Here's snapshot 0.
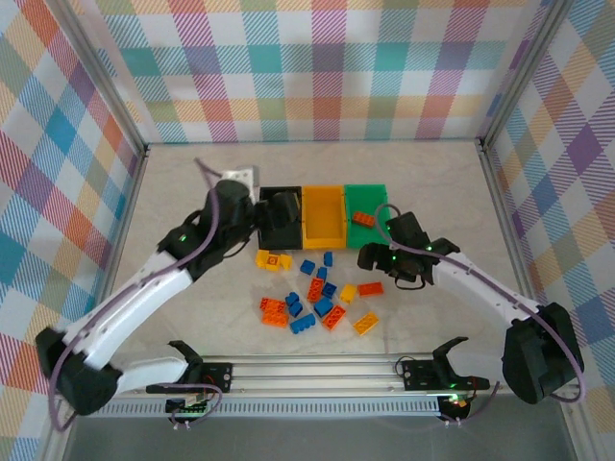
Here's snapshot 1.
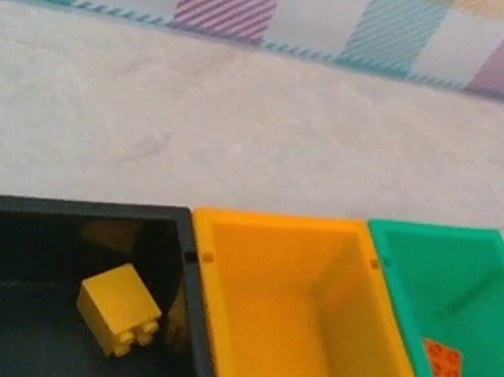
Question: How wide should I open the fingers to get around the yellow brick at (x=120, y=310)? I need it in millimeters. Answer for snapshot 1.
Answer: 41 millimetres wide.

